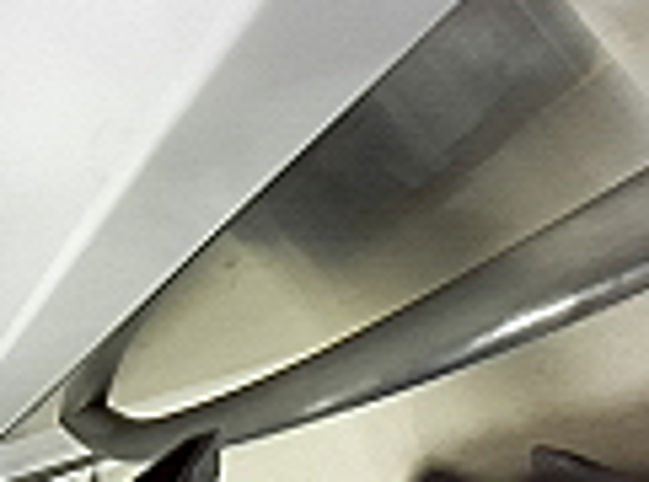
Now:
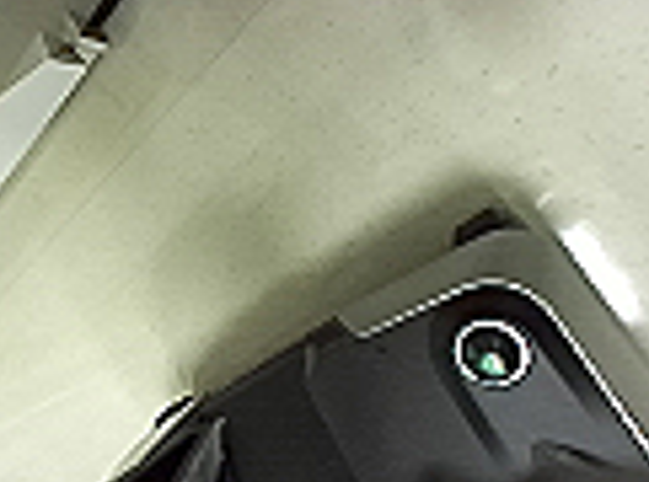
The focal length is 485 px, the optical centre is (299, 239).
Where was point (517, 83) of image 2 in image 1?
out of view
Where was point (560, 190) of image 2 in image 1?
out of view
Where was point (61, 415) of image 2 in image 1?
[308, 462]
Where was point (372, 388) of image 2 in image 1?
out of view
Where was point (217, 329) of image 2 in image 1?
[474, 439]
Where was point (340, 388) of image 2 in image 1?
out of view
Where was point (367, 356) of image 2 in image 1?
out of view
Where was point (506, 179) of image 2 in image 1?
out of view
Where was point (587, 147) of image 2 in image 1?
out of view
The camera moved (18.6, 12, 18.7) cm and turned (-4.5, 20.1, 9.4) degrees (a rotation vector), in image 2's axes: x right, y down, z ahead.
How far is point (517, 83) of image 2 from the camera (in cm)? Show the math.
In image 1: out of view, so can't triangulate
Depth ≈ 59.0 cm
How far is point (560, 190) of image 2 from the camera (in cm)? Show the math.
In image 1: out of view, so can't triangulate
Depth ≈ 58.6 cm
